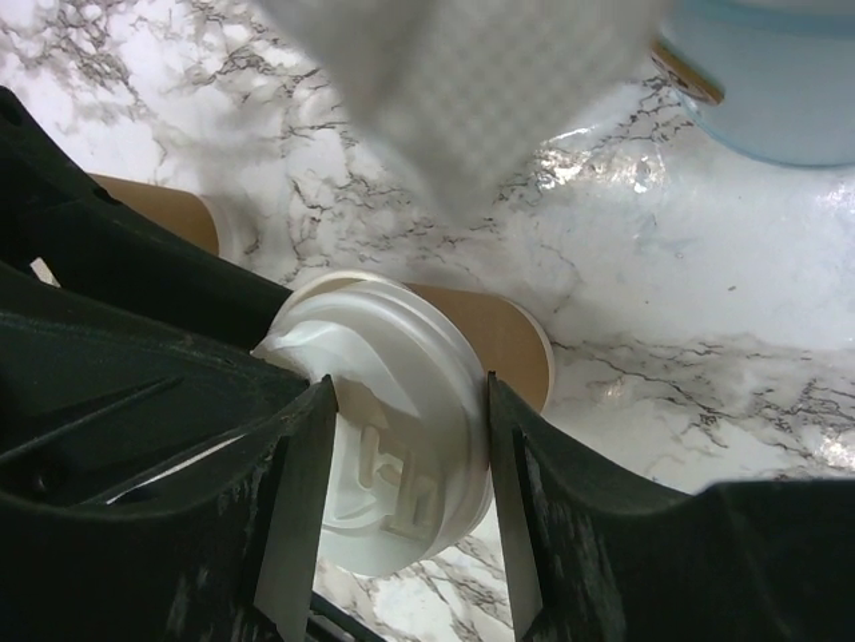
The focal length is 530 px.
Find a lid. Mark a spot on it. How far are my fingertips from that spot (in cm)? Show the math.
Where the fingertips would meet: pixel (409, 393), depth ≈ 14.9 cm
Lid: pixel (410, 488), depth ≈ 13.7 cm
Forward = object depth - fingertip depth = 13.7 - 14.9 = -1.2 cm
Right of the fingertips ≈ 0.1 cm
Down from the fingertips ≈ 2.4 cm
Straight-line distance = √(forward² + right² + down²) = √((-1.2)² + 0.1² + 2.4²) = 2.7 cm
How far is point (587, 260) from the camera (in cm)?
20.9
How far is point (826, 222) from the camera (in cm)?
16.7
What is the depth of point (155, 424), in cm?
14.3
